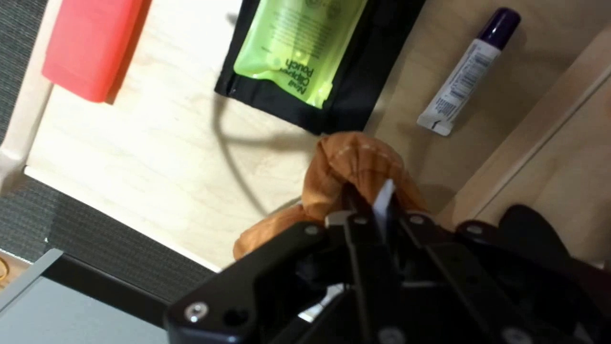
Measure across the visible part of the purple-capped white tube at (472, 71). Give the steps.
True span: about 1.8 cm
Edges: (458, 62), (482, 78)
Span in pixels = sqrt((482 - 458)^2 + (78 - 62)^2) = 29 px
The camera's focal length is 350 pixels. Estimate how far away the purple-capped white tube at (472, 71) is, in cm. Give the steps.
Distance = focal length * true span / span in pixels = 350 * 1.8 / 29 = 21.7 cm
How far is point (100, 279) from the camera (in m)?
1.13
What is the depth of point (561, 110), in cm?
17.4
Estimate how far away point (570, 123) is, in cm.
17.2
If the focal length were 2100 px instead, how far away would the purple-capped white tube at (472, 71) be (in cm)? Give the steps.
Distance = focal length * true span / span in pixels = 2100 * 1.8 / 29 = 130.3 cm
